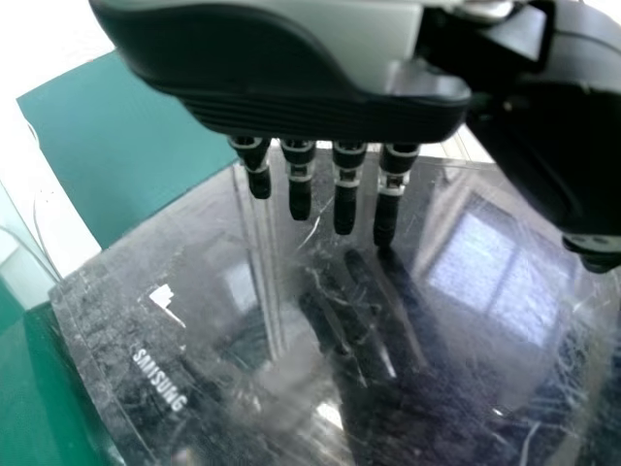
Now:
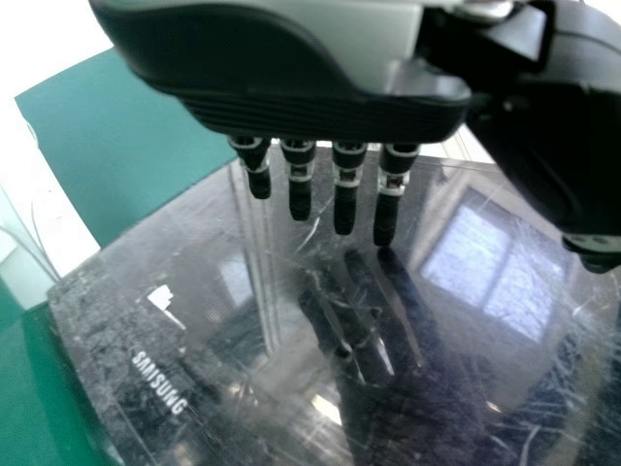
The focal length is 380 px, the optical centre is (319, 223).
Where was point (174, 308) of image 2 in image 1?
[174, 306]
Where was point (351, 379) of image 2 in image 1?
[350, 375]
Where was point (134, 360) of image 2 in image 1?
[134, 358]
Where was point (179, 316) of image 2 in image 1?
[180, 314]
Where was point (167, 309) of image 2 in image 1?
[167, 307]
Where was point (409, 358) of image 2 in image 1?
[408, 354]
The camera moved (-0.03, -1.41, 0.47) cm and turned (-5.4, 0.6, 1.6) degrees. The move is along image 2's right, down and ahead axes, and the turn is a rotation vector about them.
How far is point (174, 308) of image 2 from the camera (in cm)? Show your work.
Same point in image 1: (174, 306)
Lens distortion: too large to triangulate
Depth by eye ≈ 16.8 cm
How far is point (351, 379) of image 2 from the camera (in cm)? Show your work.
Same point in image 1: (350, 375)
Lens distortion: too large to triangulate
Depth by eye ≈ 12.4 cm
